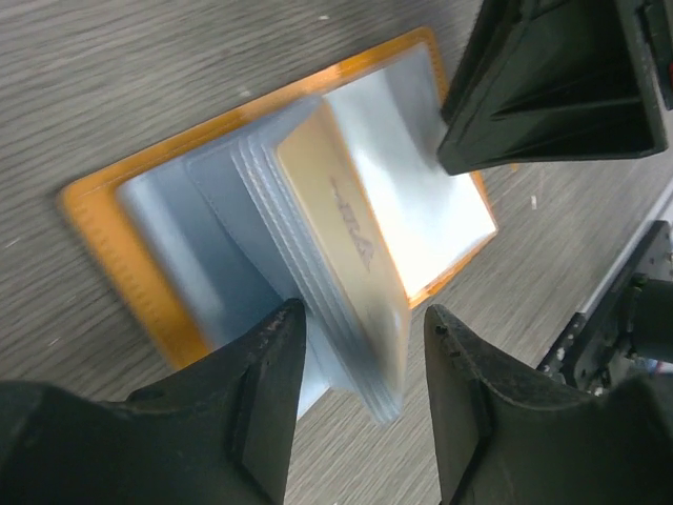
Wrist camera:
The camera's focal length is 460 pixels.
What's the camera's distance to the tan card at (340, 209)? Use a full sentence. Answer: In this image, the depth of the tan card at (340, 209) is roughly 142mm.
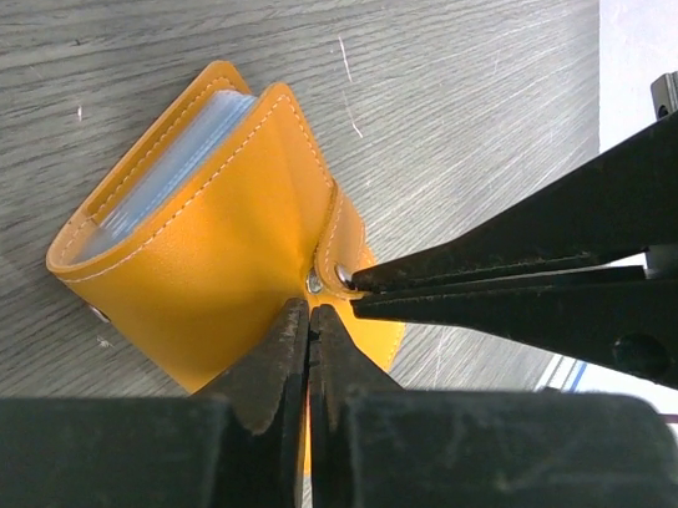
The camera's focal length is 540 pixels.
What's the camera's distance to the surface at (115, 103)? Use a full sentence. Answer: In this image, the depth of the surface at (115, 103) is roughly 127mm.
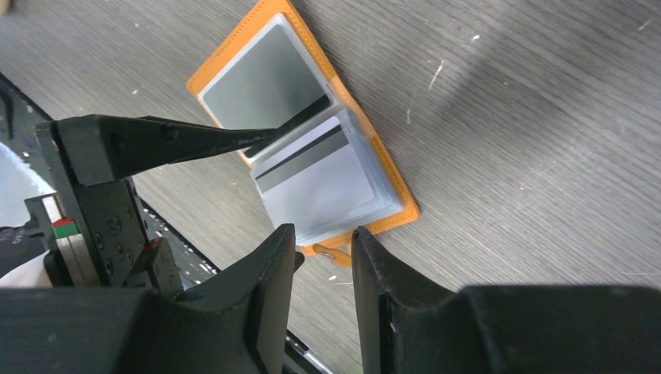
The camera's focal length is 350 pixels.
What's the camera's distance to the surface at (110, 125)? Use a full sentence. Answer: In this image, the depth of the surface at (110, 125) is roughly 115mm.
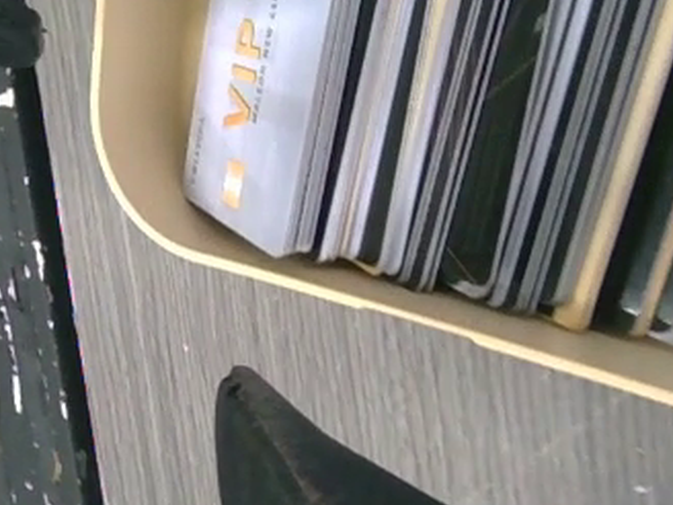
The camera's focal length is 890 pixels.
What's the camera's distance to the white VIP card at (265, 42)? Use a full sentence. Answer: In this image, the depth of the white VIP card at (265, 42) is roughly 207mm.
